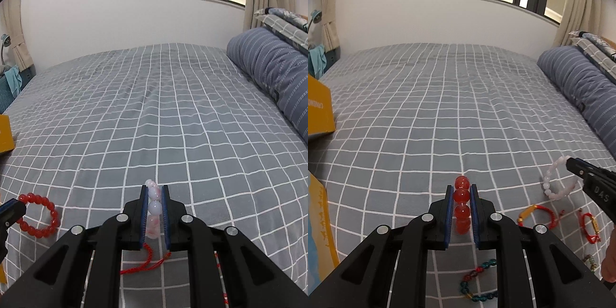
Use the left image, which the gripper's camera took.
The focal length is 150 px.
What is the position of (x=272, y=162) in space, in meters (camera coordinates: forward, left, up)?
(0.217, -0.233, -0.016)

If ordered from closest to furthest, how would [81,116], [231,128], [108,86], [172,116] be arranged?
[231,128], [172,116], [81,116], [108,86]

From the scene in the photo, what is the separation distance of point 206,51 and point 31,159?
3.168 feet

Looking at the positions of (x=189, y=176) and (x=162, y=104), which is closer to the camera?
(x=189, y=176)

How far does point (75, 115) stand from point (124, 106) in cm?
15.3

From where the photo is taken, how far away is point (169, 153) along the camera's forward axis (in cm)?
25.8

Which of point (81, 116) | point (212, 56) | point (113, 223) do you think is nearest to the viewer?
point (113, 223)

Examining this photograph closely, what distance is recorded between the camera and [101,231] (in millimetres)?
66

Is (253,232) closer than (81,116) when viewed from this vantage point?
Yes

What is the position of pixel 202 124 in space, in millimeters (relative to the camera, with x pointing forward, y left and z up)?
(312, -110, 67)

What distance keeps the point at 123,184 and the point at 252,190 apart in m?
0.206

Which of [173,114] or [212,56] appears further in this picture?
[212,56]

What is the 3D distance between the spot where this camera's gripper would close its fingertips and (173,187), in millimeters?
86

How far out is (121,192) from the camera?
0.209 meters

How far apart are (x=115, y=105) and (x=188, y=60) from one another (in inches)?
19.66

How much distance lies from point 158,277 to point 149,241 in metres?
0.050

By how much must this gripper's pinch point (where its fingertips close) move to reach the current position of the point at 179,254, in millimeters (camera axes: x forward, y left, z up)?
(16, -28, -86)

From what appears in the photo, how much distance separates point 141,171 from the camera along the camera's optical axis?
0.234 metres

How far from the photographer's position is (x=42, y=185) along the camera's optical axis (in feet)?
0.721

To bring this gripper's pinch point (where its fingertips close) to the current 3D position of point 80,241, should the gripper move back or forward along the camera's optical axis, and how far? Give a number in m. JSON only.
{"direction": "back", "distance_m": 0.072}

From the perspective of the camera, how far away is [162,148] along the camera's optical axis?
268 mm

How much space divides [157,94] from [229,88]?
10.91 inches

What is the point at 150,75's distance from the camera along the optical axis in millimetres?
537

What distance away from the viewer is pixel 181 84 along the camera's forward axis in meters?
0.469

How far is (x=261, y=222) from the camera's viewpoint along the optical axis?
0.154 m

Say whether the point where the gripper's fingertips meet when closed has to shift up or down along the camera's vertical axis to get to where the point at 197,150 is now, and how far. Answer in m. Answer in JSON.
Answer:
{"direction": "up", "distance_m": 0.043}

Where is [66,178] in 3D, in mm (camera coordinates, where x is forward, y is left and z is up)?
(230, 162, -46)
